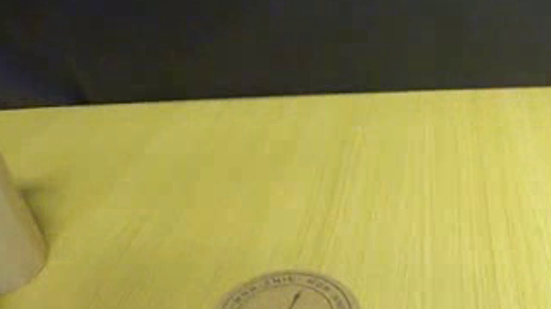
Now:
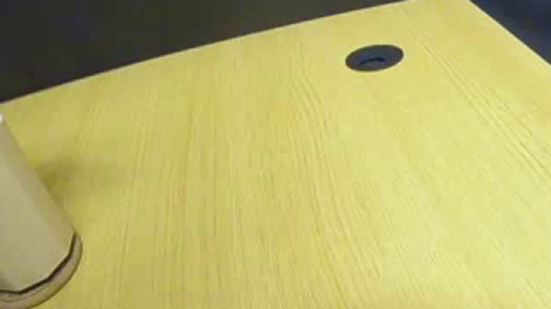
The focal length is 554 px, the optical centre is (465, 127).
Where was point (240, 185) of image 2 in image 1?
out of view
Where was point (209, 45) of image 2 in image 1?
[487, 89]
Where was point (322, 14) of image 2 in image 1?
out of view
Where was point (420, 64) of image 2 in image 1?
out of view
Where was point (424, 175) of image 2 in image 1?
out of view
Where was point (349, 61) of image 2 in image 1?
out of view
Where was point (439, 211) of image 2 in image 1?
out of view
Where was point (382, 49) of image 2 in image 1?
out of view
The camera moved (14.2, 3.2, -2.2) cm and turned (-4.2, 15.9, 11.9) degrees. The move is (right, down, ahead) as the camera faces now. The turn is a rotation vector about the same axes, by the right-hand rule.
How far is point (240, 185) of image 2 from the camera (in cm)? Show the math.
In image 1: out of view, so can't triangulate
Depth by eye ~ 36.4 cm
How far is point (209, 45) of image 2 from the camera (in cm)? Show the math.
In image 1: (487, 89)
Lens distortion: too large to triangulate
Depth by eye ~ 57.8 cm
